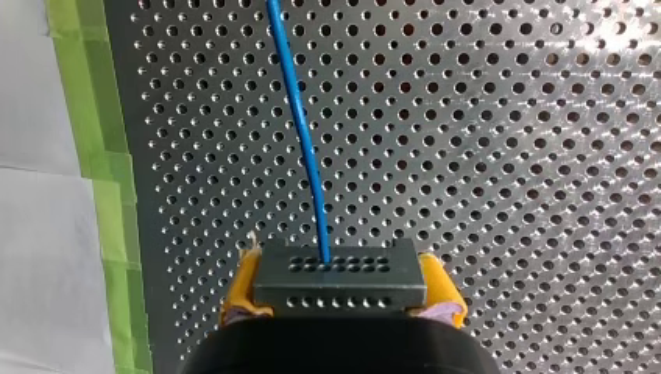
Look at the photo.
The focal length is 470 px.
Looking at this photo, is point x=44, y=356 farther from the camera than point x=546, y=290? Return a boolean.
true
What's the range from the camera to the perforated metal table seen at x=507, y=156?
35.9 centimeters
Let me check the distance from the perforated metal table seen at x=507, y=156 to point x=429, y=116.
6.7 centimeters
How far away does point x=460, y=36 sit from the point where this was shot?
33.4 centimeters
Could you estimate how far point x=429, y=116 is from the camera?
36.0 centimeters
